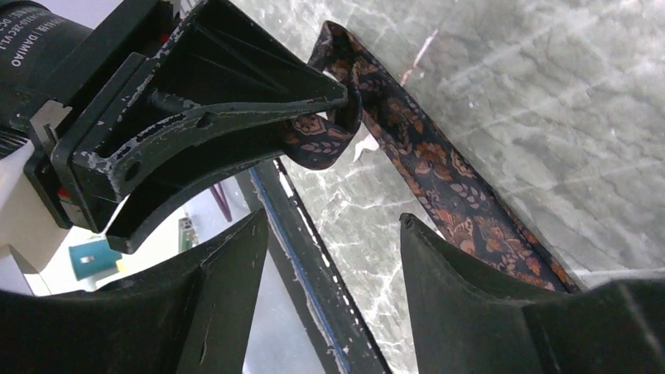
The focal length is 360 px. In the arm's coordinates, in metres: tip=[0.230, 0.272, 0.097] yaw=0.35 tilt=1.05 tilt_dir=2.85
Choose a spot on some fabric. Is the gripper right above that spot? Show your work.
Fabric: at (477, 222)
Going straight down, the gripper lands at: (454, 181)
Gap right in the picture ~ 0.017 m
Gap up in the picture ~ -0.018 m
Picture right, in the arm's axes = (cos(yaw), sin(yaw)) = (cos(0.35), sin(0.35)) = (0.939, 0.343)
Picture up, in the arm's axes = (-sin(yaw), cos(yaw)) = (-0.343, 0.939)
Move = gap right * picture right + gap up * picture up = 0.017 * (0.939, 0.343) + (-0.018) * (-0.343, 0.939) = (0.022, -0.011) m
Target = tip + move = (0.230, 0.272) + (0.022, -0.011) = (0.252, 0.261) m
Distance to move = sqrt(0.022**2 + (-0.011)**2) = 0.025 m
Lined up (within 0.02 m)? 0.025 >= 0.02, so no
